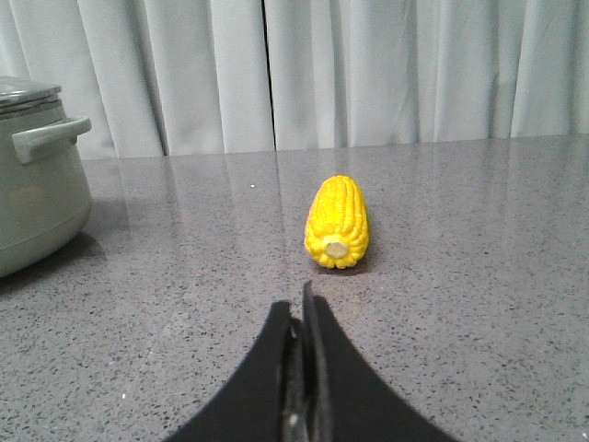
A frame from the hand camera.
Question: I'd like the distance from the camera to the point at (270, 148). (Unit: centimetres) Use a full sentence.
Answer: The estimated depth of the point at (270, 148) from the camera is 78.8 centimetres.

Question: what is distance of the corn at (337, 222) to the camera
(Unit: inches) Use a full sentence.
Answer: Seen from the camera, the corn at (337, 222) lies at a depth of 13.7 inches.

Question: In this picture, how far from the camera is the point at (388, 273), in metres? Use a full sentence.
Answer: The distance from the camera to the point at (388, 273) is 0.352 metres.

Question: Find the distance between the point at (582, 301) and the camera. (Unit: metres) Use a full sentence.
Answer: Looking through the camera, the point at (582, 301) is about 0.300 metres away.

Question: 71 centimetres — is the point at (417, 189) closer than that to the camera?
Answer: yes

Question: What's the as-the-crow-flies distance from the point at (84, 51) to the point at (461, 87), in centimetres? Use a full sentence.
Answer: distance from the point at (84, 51) to the point at (461, 87) is roughly 61.3 centimetres

